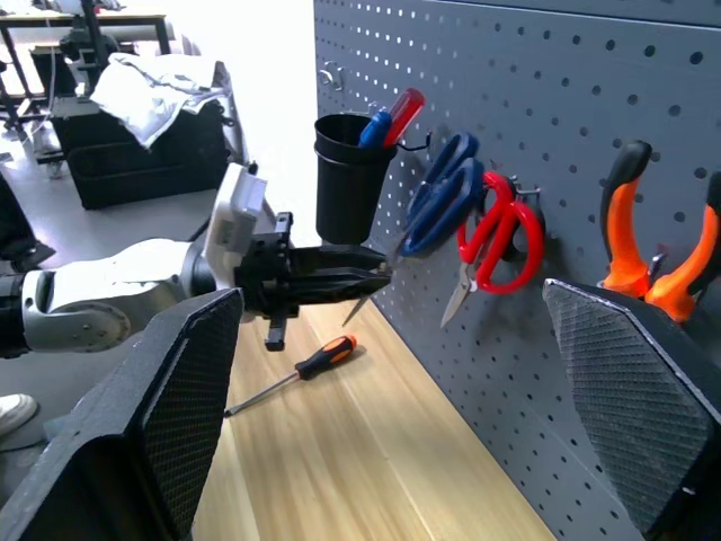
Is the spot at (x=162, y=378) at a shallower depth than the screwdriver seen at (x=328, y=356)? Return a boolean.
true
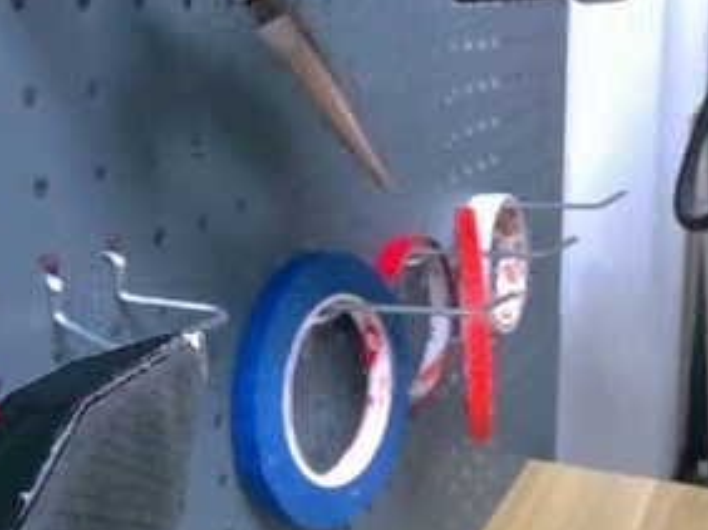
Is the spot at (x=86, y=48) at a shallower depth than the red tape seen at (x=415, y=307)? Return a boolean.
true
